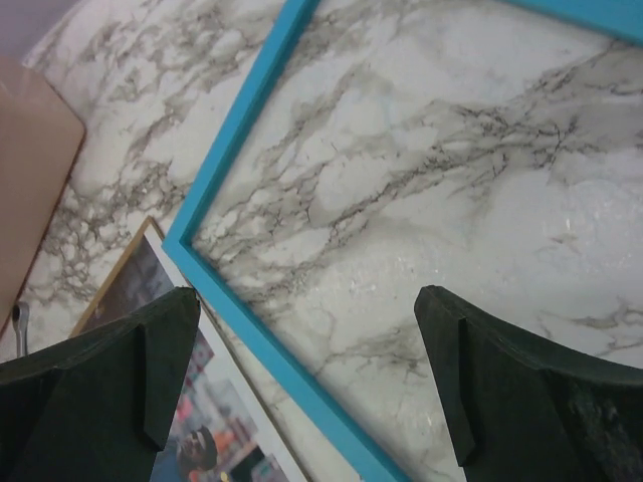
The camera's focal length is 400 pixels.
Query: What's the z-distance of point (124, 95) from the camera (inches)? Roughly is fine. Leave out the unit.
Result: 19
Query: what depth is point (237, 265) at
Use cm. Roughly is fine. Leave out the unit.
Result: 37
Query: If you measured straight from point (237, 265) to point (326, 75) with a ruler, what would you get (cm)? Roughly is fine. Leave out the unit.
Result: 19
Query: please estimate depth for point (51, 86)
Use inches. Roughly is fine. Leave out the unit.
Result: 23
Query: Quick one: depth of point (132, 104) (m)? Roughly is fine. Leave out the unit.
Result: 0.48
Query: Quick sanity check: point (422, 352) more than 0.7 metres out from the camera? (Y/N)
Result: N
